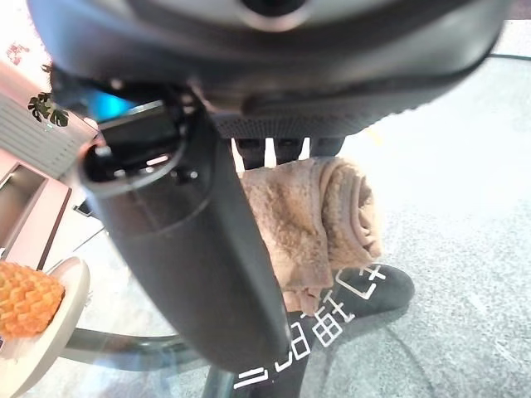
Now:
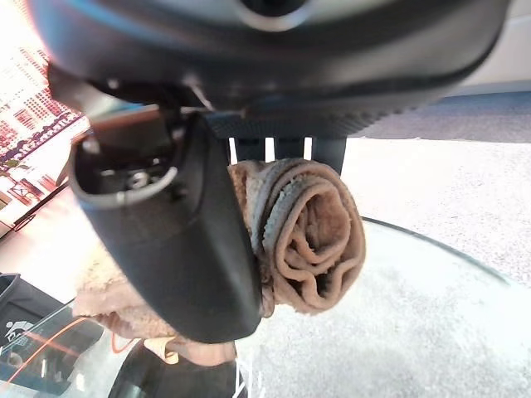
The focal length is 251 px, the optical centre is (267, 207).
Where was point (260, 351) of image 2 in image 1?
hidden
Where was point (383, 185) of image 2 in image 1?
[491, 73]
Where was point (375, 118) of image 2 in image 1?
on the gripper
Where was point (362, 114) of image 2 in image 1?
on the gripper
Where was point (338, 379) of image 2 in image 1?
[403, 247]
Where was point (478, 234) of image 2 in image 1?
out of view
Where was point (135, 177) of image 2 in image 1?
moved
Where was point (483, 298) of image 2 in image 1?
out of view
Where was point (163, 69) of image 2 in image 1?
on the gripper
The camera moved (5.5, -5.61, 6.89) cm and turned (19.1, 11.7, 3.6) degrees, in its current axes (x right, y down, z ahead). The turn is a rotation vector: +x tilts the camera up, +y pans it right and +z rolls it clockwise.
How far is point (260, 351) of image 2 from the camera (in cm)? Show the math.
In image 1: hidden, so can't triangulate
Depth: about 53.2 cm
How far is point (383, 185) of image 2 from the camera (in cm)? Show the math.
In image 1: (491, 73)
Lens distortion: small
With the camera's turn undone = (491, 73) rotated by (-19.1, -11.7, -3.6) degrees = (391, 168)
Disparity in y = 168 - 185 = -17 px
Pixels from centre = 168 - 207 = -39 px
Depth = (focal length * move down - pixels from centre * move ahead) / disparity = (251 * (-5.61) - (-39) * 6.89) / (-17) = (-1408.11 - (-268.71)) / (-17) = -1139.4 / (-17) = 67.0 cm
